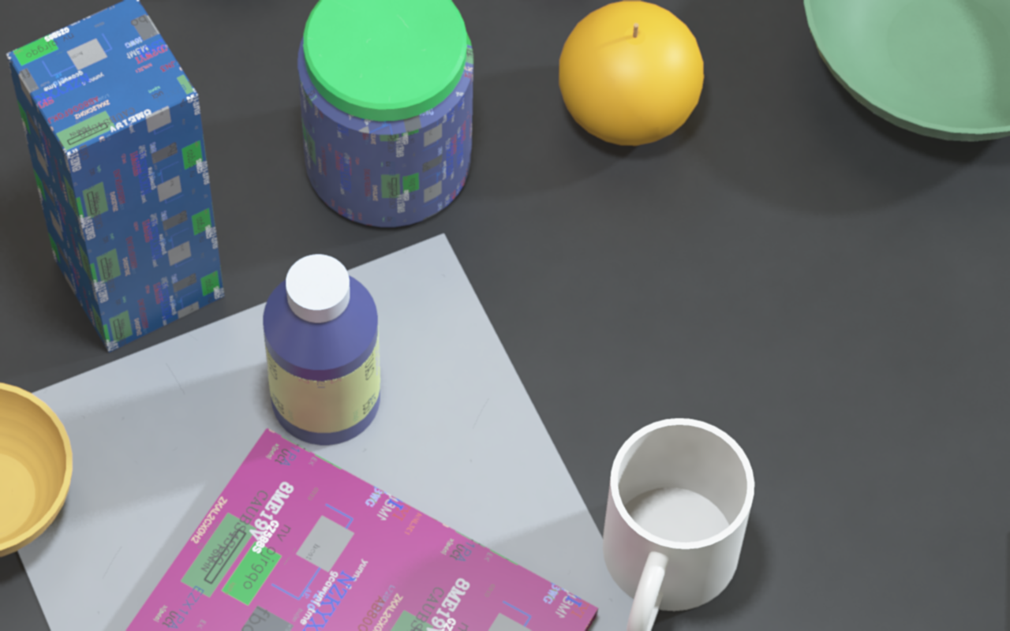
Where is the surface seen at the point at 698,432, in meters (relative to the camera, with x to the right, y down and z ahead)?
(0.094, 0.057, 1.396)

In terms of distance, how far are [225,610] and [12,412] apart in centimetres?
15.1

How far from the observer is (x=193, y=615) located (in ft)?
4.624

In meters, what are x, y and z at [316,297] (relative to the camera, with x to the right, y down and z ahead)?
(-0.090, -0.008, 1.369)

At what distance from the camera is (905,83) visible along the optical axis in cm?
157.6

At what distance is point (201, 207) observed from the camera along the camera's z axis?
1.420 metres

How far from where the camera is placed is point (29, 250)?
1.518 m

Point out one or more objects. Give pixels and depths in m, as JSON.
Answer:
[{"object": "box", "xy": [120, 171], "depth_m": 1.353}, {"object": "bottle", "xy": [322, 352], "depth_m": 1.388}]

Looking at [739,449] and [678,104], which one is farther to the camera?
[678,104]

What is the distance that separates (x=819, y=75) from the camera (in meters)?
1.582

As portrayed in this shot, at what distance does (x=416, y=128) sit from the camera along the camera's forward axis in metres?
1.443

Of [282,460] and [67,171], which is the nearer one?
[67,171]

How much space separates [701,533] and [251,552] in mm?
226

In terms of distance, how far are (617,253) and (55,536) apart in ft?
1.084

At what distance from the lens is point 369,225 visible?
153.0 cm

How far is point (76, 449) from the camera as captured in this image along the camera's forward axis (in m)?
1.462

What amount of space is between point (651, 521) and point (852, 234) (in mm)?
205

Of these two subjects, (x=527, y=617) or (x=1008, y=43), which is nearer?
(x=527, y=617)
